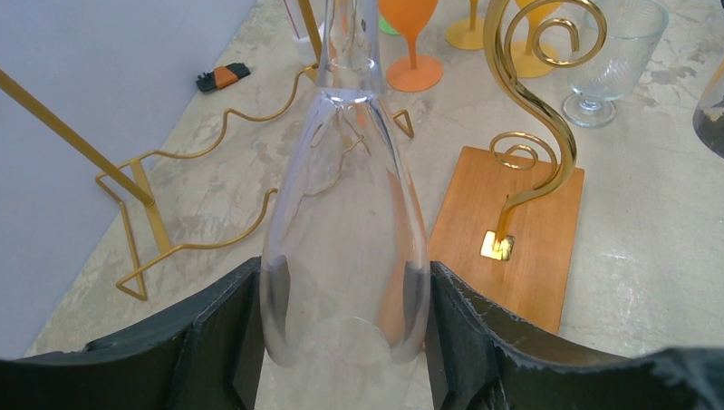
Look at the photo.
Operator: Say how far the surface at (366, 70) is from the surface at (121, 54). Use centimeters.
Robot: 48.1 cm
Operator: closer one? the surface at (366, 70) / the surface at (550, 121)
Robot: The surface at (366, 70)
Operator: Of the surface at (314, 34) and the surface at (121, 54), which is a longer way from the camera?
Robot: The surface at (121, 54)
